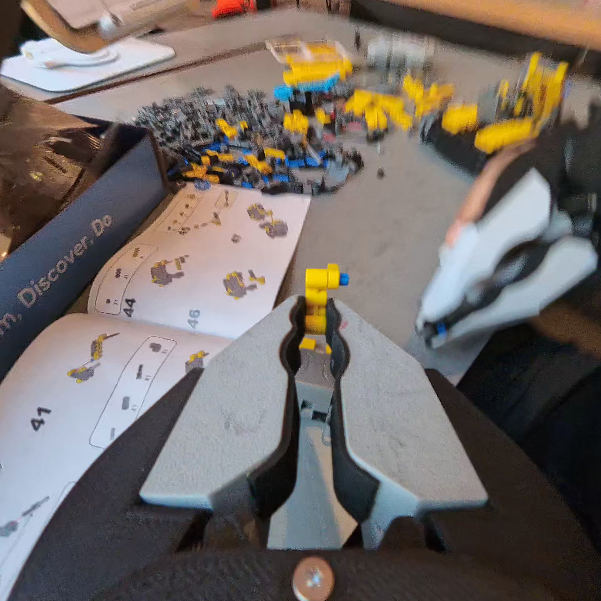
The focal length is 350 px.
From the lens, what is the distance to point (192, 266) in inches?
10.56

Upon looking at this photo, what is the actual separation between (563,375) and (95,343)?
1.254ft

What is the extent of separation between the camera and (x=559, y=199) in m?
0.200

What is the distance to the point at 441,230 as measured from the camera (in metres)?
0.321

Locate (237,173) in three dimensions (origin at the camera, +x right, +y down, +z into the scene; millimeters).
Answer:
(-63, -126, 377)

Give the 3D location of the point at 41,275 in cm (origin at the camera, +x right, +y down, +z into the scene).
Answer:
(-16.2, -1.4, 23.1)

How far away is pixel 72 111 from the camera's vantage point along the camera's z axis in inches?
18.83

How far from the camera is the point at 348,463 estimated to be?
0.222 ft

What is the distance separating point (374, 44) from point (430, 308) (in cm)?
55.4

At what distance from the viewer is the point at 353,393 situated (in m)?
0.085

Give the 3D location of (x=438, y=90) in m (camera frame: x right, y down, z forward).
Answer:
(0.201, -0.297, 0.531)

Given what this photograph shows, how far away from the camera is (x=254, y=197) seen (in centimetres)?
35.4

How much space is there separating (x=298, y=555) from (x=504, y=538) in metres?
0.034

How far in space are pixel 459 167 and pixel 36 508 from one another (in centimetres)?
45.4

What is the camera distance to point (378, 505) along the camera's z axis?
0.064 meters

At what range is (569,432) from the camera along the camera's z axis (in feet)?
0.753
